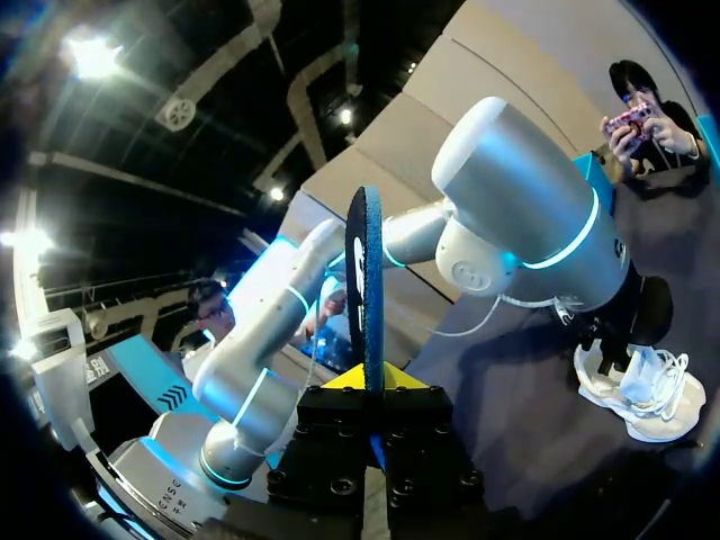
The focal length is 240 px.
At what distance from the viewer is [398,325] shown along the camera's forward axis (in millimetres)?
2116

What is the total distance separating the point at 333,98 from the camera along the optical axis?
400.5cm

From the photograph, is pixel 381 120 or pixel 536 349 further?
pixel 381 120

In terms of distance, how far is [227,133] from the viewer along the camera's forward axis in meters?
3.024

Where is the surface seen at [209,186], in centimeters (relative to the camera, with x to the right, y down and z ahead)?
(-331.8, -181.0, 362.6)

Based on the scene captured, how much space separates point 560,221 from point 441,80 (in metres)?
2.367

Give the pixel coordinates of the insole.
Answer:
(365, 282)

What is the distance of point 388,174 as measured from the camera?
2.050 m

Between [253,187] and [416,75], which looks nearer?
[416,75]

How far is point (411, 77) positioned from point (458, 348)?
2382 mm

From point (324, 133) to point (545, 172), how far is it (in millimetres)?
5920

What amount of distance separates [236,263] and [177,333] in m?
2.611

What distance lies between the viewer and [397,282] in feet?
6.327

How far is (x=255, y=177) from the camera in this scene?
4461 mm

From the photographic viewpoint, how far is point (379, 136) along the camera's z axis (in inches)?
78.00

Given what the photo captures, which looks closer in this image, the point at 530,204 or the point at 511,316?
the point at 530,204

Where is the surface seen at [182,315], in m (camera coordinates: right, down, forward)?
(-4.957, 0.997, 4.530)

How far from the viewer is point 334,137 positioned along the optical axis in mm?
4928
